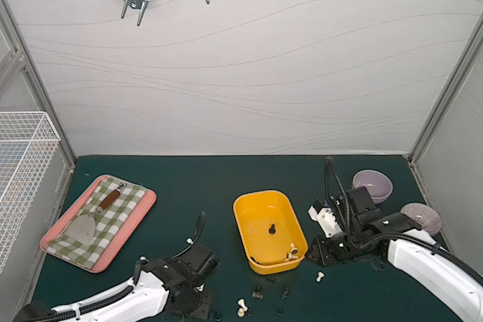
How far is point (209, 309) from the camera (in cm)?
76.9
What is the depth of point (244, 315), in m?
0.889
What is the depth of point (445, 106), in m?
1.084
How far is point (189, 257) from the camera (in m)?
0.698
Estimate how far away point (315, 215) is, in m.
0.810
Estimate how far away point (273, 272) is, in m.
0.948
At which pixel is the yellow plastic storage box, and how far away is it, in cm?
(273, 239), 104.2 cm
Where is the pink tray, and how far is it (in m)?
(146, 203), 1.109 m
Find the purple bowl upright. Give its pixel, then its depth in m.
(378, 187), 1.120 m
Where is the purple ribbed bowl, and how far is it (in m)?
(428, 219), 1.045 m
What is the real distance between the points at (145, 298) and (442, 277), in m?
0.435
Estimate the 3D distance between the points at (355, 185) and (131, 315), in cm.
78.8
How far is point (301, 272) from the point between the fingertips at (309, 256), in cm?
12.0
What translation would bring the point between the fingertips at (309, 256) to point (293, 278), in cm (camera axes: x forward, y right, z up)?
9.7, -2.1, -7.6
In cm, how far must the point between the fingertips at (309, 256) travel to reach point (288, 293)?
12.9
